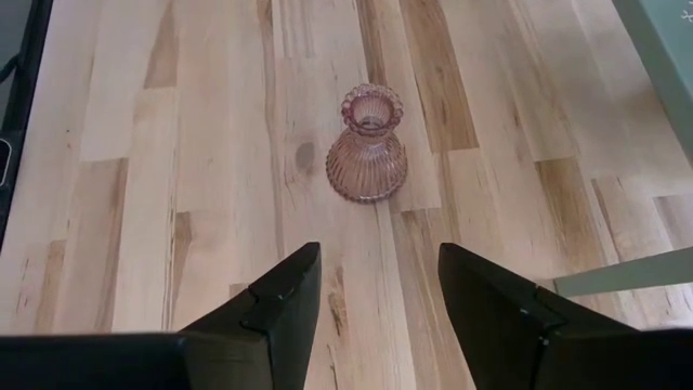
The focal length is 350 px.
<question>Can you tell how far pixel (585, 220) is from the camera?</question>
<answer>approx. 289 mm</answer>
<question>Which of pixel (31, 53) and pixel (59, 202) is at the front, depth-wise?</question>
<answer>pixel (59, 202)</answer>
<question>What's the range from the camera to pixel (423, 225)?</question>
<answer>approx. 290 mm</answer>
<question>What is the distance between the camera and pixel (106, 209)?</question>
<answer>approx. 297 mm</answer>
